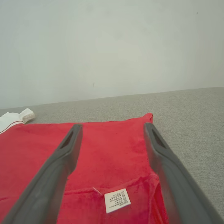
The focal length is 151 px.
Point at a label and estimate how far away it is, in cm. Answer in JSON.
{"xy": [117, 200], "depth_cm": 16.6}
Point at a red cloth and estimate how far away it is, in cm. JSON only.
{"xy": [12, 161], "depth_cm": 23.9}
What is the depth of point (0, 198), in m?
0.184
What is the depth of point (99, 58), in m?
0.556
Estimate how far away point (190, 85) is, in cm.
59.4
